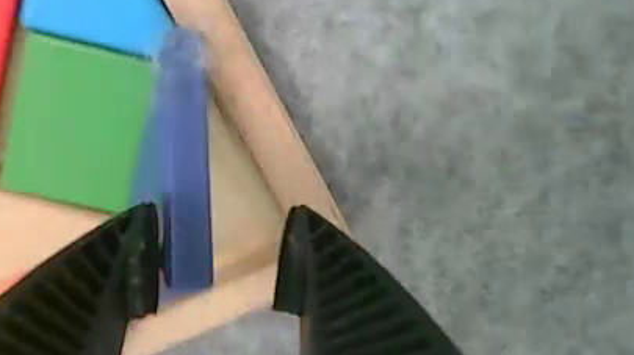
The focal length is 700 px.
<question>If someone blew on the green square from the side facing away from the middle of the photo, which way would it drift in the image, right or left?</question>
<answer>right</answer>
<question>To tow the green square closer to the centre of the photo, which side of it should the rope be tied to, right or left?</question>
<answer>right</answer>
